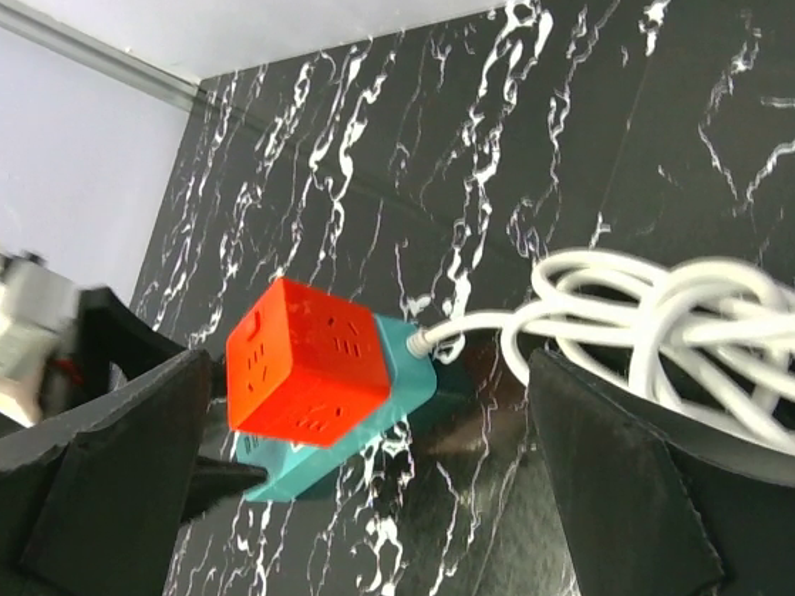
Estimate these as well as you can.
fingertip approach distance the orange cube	0.05 m.
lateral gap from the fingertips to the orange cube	0.03 m left.
